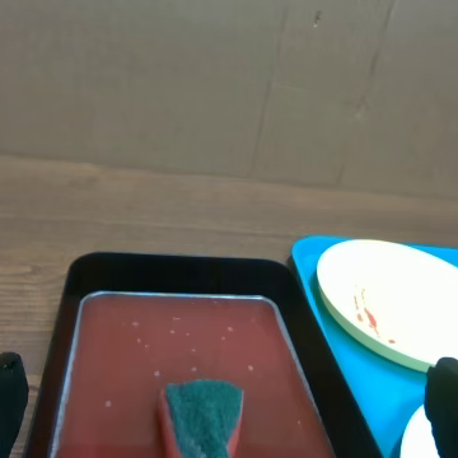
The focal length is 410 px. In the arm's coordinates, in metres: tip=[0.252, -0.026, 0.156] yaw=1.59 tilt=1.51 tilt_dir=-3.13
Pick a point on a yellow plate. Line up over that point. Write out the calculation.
Yellow plate: pixel (420, 312)
Where the gripper would land: below the image
Error right in the image ≈ 0.222 m
Error up in the image ≈ 0.250 m
Image right, in the arm's axes = (cos(yaw), sin(yaw)) = (cos(1.59), sin(1.59)) = (-0.019, 1.000)
Image up, in the arm's axes = (-sin(yaw), cos(yaw)) = (-1.000, -0.019)
Move = error right × image right + error up × image up = 0.222 × (-0.019, 1.000) + 0.250 × (-1.000, -0.019) = (-0.254, 0.217) m
Target = tip + move = (0.252, -0.026) + (-0.254, 0.217) = (-0.002, 0.191) m
Distance to move = √((-0.254)² + 0.217²) = 0.334 m
Lined up already (within 0.02 m)? 0.334 ≥ 0.02, so no
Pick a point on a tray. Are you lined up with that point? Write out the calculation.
Tray: pixel (386, 386)
Where the gripper would land: below the image
Error right in the image ≈ 0.155 m
Error up in the image ≈ 0.154 m
Image right, in the arm's axes = (cos(yaw), sin(yaw)) = (cos(1.59), sin(1.59)) = (-0.019, 1.000)
Image up, in the arm's axes = (-sin(yaw), cos(yaw)) = (-1.000, -0.019)
Move = error right × image right + error up × image up = 0.155 × (-0.019, 1.000) + 0.154 × (-1.000, -0.019) = (-0.157, 0.152) m
Target = tip + move = (0.252, -0.026) + (-0.157, 0.152) = (0.095, 0.126) m
Distance to move = √((-0.157)² + 0.152²) = 0.219 m
Lined up (within 0.02 m)? 0.219 ≥ 0.02, so no
